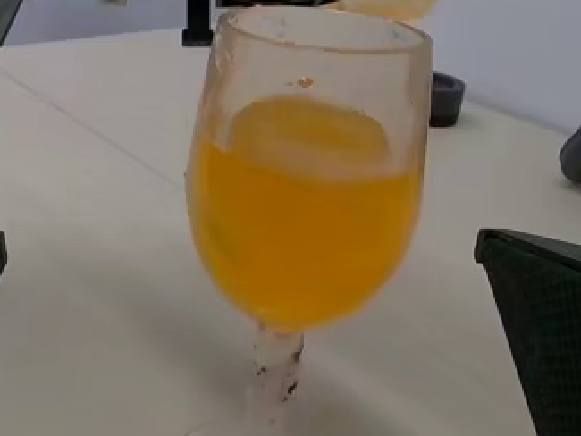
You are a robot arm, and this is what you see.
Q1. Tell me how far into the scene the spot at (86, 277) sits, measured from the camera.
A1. about 14.4 in

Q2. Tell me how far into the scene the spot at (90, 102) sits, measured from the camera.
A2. about 24.1 in

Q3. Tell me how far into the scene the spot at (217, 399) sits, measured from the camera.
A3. about 12.0 in

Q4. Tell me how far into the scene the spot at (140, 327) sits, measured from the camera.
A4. about 13.3 in

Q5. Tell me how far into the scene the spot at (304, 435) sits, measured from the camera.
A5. about 11.7 in

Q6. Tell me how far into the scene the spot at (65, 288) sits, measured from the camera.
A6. about 14.0 in

